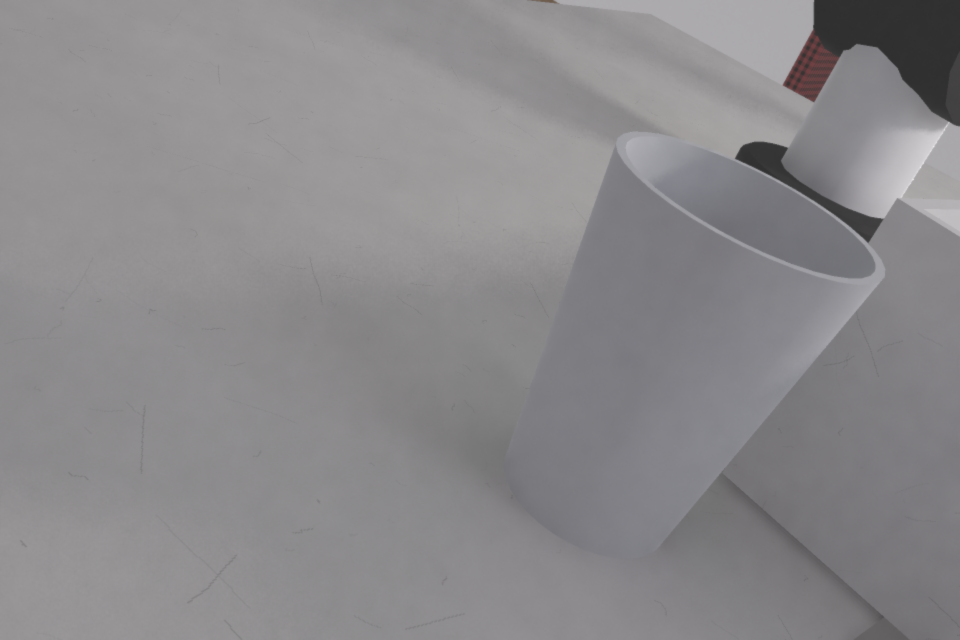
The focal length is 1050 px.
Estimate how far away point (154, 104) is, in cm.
48.5
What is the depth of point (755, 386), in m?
0.290
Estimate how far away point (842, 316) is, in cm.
28.4
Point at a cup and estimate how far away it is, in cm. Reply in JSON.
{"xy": [675, 339], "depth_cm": 28.2}
